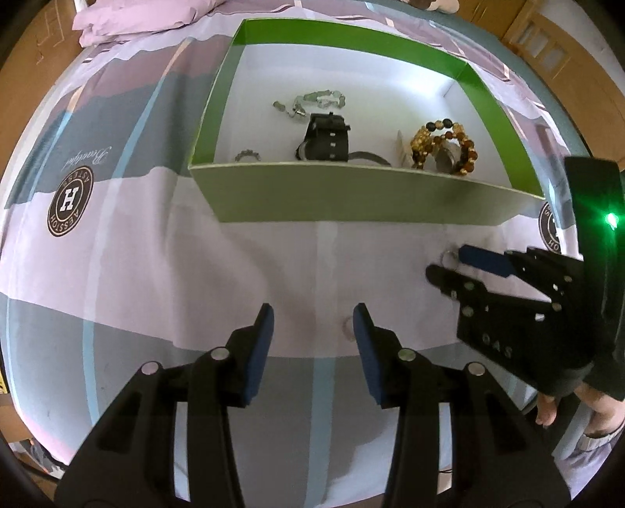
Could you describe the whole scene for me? An open box with green sides and a white interior sits on a bed covered with a striped sheet in pink, grey and blue, holding a black watch, bracelets and other small accessories. Black gripper jaws reach in from the bottom edge, and another black gripper device is on the right, near a person's hand. Wooden furniture is visible around the bed.
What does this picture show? It shows grippers over a bed with a striped sheet, where an open green and white box holds a watch and some jewellery.
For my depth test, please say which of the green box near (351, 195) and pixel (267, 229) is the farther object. Pixel (267, 229)
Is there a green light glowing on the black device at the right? Yes, a small green light is glowing on it.
